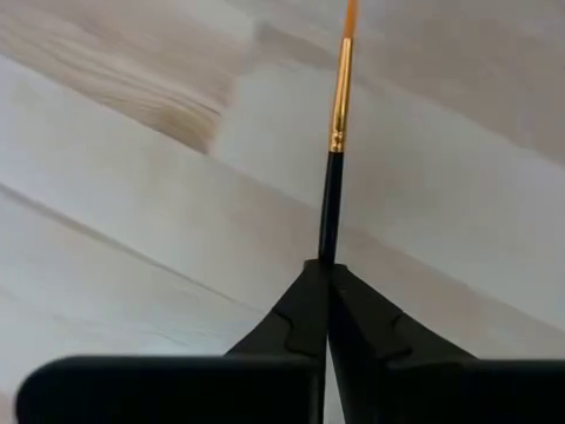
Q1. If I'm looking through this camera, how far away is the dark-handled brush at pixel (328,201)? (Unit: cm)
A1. The camera is 11.9 cm from the dark-handled brush at pixel (328,201).

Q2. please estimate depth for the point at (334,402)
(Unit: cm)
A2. 14.2 cm or so.

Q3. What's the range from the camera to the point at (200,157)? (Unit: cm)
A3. The depth is 12.4 cm.

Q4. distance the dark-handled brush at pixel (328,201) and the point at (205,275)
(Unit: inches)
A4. It's about 2.0 in.

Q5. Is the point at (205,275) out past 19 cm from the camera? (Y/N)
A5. N

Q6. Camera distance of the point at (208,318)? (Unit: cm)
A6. Roughly 14.1 cm from the viewpoint.

